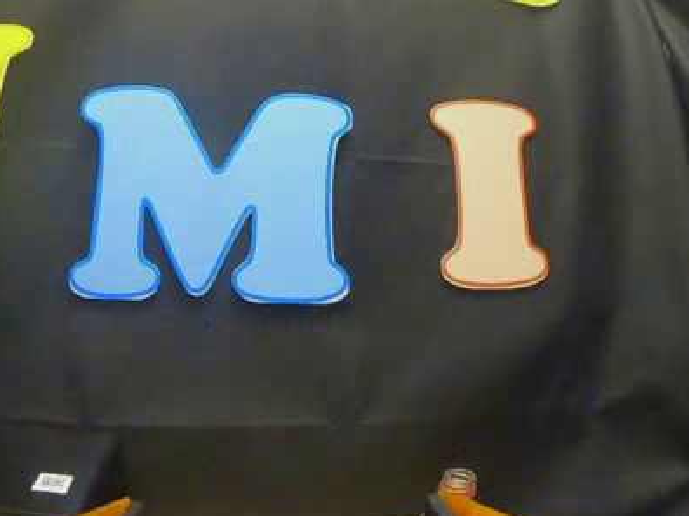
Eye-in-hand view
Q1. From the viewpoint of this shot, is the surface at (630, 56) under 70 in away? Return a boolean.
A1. True

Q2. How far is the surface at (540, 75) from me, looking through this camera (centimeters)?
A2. The camera is 80.2 cm from the surface at (540, 75).

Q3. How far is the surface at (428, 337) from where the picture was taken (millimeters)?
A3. The surface at (428, 337) sits about 702 mm away.

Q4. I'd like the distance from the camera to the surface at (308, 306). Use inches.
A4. 26.2 in or so.

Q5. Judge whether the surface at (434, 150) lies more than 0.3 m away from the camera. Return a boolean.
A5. True

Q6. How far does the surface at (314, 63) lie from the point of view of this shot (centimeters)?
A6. Its depth is about 70.3 cm.

